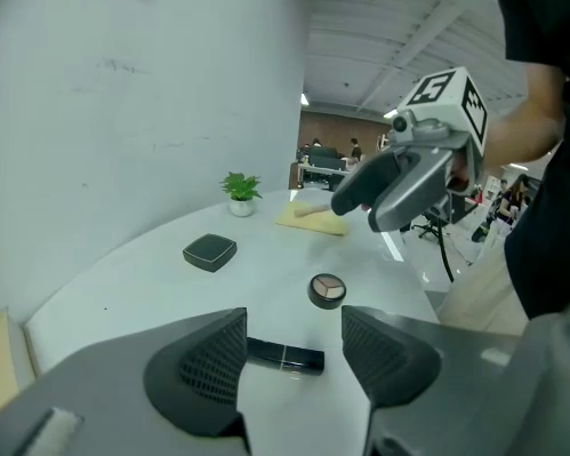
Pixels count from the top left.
The straight-line distance between the black lipstick tube at (286, 358) and the spot at pixel (390, 98) is 214 inches.
The straight-line distance between the spot at pixel (247, 376) and the spot at pixel (452, 189) is 11 inches.
The z-distance from the camera to the black lipstick tube at (286, 358) is 5 inches.
The picture puts the spot at pixel (229, 81) at a depth of 18 inches.
